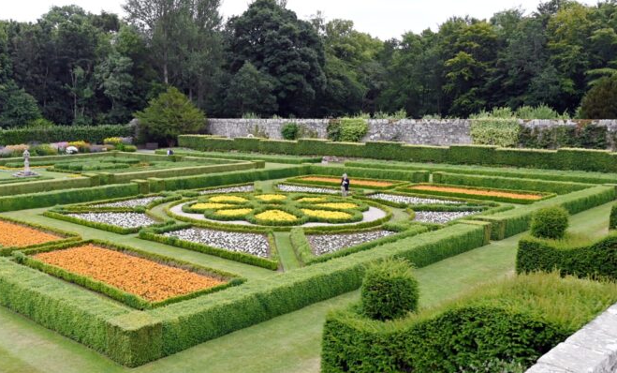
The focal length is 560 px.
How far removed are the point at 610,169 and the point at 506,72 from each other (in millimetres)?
28416

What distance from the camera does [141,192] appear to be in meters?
21.6

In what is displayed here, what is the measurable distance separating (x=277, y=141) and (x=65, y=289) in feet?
101

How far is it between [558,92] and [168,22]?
34.7 meters

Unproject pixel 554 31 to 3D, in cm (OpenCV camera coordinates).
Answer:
(2166, -1368, 5240)

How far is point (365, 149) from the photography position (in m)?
35.5

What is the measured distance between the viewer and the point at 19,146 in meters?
36.9

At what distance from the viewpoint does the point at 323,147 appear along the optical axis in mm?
37250

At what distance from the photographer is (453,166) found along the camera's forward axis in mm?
30772

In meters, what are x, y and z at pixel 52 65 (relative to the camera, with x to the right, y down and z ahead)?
(-26.21, -12.46, 56.19)

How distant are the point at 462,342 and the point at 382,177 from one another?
21.4 metres

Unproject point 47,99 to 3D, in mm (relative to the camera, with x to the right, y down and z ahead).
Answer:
(-27196, -9049, 56916)

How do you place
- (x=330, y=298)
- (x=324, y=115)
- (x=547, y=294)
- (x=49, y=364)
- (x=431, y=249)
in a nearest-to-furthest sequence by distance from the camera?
(x=547, y=294) < (x=49, y=364) < (x=330, y=298) < (x=431, y=249) < (x=324, y=115)

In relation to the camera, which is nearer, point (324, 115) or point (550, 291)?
point (550, 291)

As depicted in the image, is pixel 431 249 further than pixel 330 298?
Yes

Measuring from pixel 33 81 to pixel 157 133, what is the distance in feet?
61.6

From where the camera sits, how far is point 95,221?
1602 centimetres

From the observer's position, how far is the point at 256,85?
5132 centimetres

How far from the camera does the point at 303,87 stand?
53.6 metres

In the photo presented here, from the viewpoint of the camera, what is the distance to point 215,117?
2127 inches

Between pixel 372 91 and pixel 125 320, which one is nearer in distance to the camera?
pixel 125 320

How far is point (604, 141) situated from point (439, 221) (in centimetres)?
1838

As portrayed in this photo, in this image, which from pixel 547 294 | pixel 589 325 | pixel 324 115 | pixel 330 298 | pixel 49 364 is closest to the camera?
pixel 589 325
